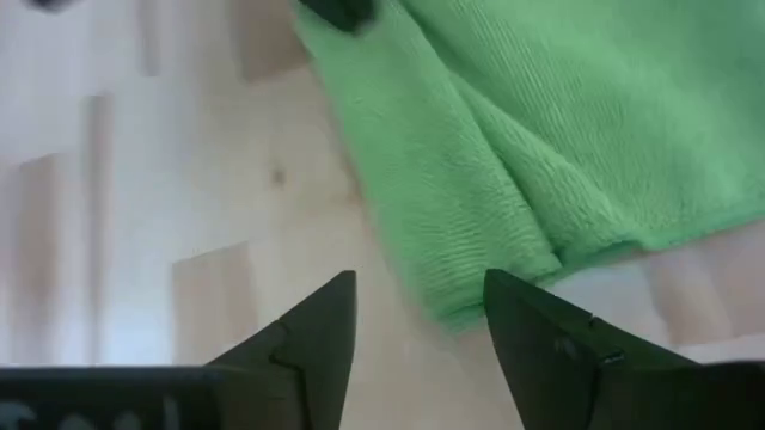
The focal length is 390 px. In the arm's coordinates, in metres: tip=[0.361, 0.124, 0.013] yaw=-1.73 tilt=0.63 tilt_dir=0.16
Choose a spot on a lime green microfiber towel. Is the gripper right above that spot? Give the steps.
Lime green microfiber towel: at (551, 118)
Spot straight below the gripper: (431, 287)
Offset right in the image ≈ 0.045 m
Offset up in the image ≈ 0.060 m
Image right, in the arm's axes = (cos(yaw), sin(yaw)) = (cos(-1.73), sin(-1.73)) = (-0.159, -0.987)
Image up, in the arm's axes = (-sin(yaw), cos(yaw)) = (0.987, -0.159)
Move = offset right * image right + offset up * image up = 0.045 * (-0.159, -0.987) + 0.060 * (0.987, -0.159) = (0.052, -0.054) m
Target = tip + move = (0.361, 0.124) + (0.052, -0.054) = (0.413, 0.070) m
Length of the move = sqrt(0.052^2 + (-0.054)^2) = 0.075 m
Lined up (within 0.02 m)? 0.075 >= 0.02, so no
